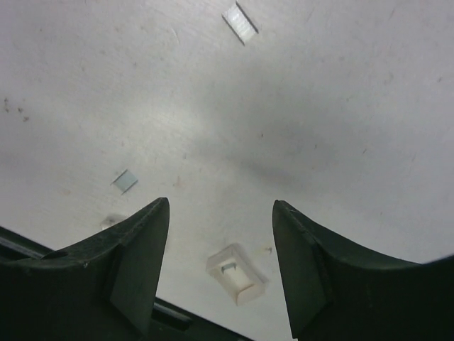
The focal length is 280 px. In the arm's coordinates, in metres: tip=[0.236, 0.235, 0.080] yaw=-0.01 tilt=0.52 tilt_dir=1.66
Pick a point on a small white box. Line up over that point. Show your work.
Small white box: pixel (235, 273)
Spot straight below the gripper: (227, 159)
Error right in the picture ~ 0.009 m
Error up in the picture ~ -0.111 m
Picture right, in the arm's axes = (cos(yaw), sin(yaw)) = (cos(-0.01), sin(-0.01)) = (1.000, -0.010)
Picture up, in the arm's axes = (-sin(yaw), cos(yaw)) = (0.010, 1.000)
Move = error right * picture right + error up * picture up = 0.009 * (1.000, -0.010) + (-0.111) * (0.010, 1.000) = (0.008, -0.111) m
Goal = tip + move = (0.236, 0.235) + (0.008, -0.111) = (0.244, 0.124) m
Distance to move = sqrt(0.008**2 + (-0.111)**2) = 0.111 m
Lined up already (within 0.02 m)? 0.111 >= 0.02, so no
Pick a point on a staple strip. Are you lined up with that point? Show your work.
Staple strip: pixel (240, 21)
Spot straight below the gripper: (227, 159)
Error right in the picture ~ 0.008 m
Error up in the picture ~ 0.098 m
Picture right, in the arm's axes = (cos(yaw), sin(yaw)) = (cos(-0.01), sin(-0.01)) = (1.000, -0.010)
Picture up, in the arm's axes = (-sin(yaw), cos(yaw)) = (0.010, 1.000)
Move = error right * picture right + error up * picture up = 0.008 * (1.000, -0.010) + 0.098 * (0.010, 1.000) = (0.009, 0.098) m
Goal = tip + move = (0.236, 0.235) + (0.009, 0.098) = (0.245, 0.333) m
Distance to move = sqrt(0.009**2 + 0.098**2) = 0.098 m
Lined up (within 0.02 m)? 0.098 >= 0.02, so no
